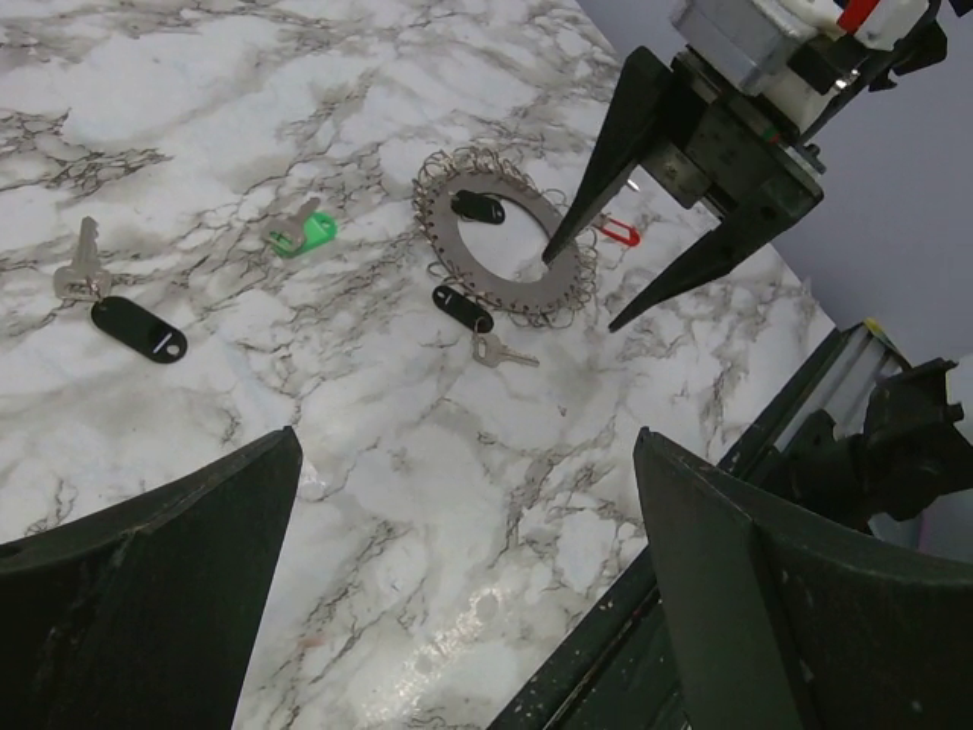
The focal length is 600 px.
From the lens, the green tag is about 39cm away.
To be in line with the green tag, the fingertips should slide 11cm to the left.
